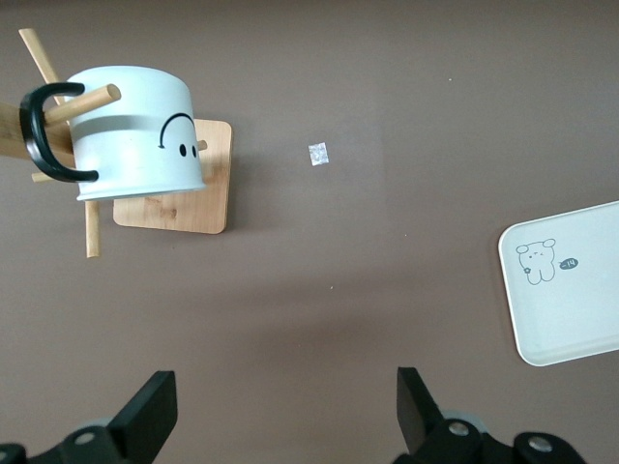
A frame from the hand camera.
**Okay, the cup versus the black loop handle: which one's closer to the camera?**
The black loop handle, it seems.

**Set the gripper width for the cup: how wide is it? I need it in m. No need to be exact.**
About 0.11 metres.

